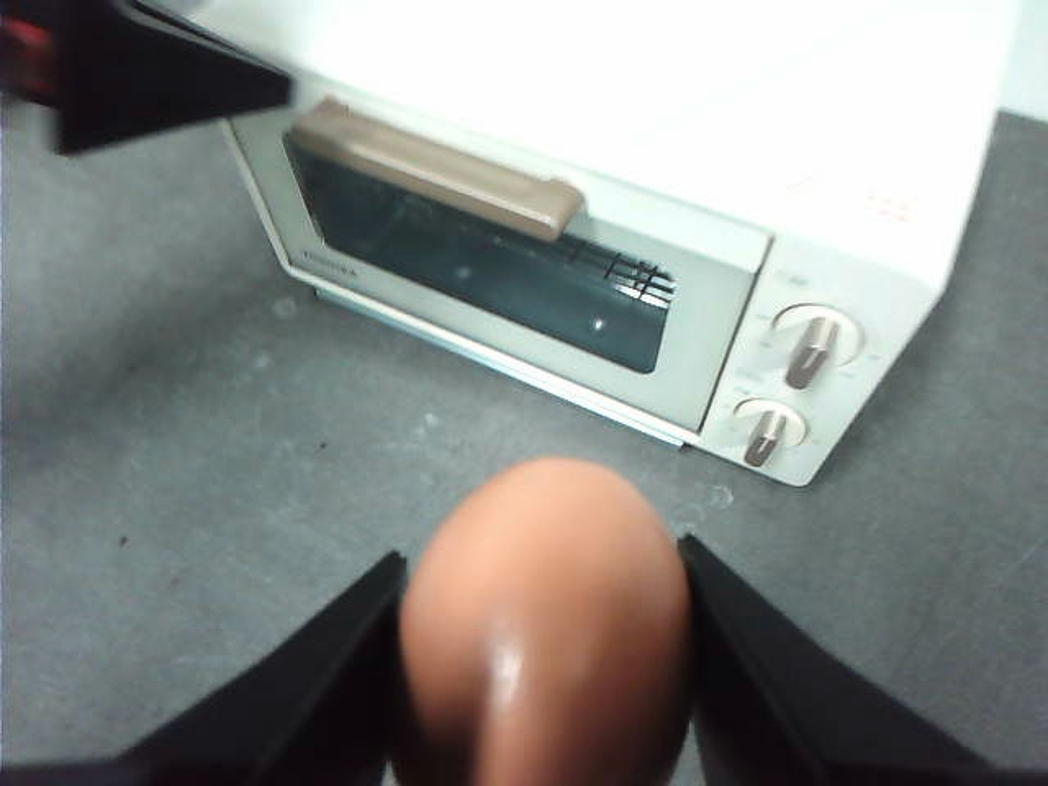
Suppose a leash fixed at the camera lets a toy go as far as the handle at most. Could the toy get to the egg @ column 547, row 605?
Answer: Yes.
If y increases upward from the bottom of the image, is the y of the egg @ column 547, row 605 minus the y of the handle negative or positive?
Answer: Negative.
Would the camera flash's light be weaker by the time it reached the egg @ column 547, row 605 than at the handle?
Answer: No.
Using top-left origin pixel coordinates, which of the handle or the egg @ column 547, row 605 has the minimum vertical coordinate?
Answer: The handle.
